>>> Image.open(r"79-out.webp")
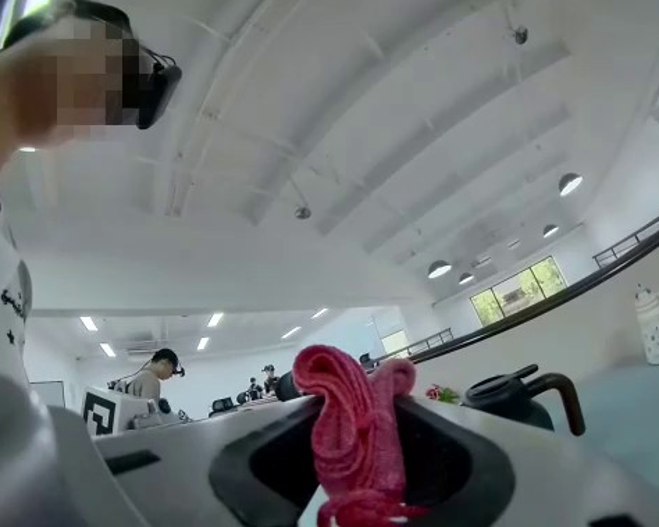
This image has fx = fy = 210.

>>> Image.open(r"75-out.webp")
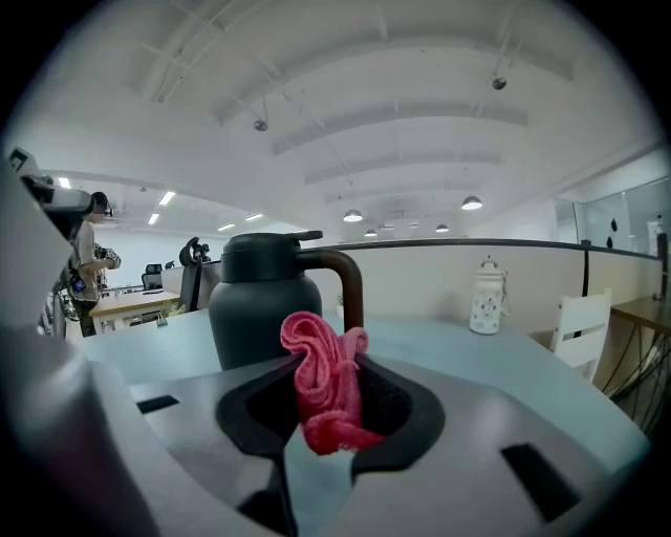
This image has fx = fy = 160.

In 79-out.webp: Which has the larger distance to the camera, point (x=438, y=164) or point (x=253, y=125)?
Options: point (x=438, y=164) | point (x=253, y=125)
point (x=438, y=164)
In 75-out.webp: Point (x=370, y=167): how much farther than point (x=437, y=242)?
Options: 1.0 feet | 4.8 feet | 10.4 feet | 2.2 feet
10.4 feet
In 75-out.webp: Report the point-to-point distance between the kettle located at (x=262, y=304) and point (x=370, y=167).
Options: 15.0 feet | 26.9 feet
15.0 feet
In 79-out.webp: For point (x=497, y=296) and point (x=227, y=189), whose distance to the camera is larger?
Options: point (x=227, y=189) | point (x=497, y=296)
point (x=497, y=296)
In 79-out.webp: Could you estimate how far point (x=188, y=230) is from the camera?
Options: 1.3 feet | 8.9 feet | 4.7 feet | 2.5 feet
8.9 feet
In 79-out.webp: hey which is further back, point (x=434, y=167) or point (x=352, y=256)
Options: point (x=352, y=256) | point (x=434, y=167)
point (x=352, y=256)
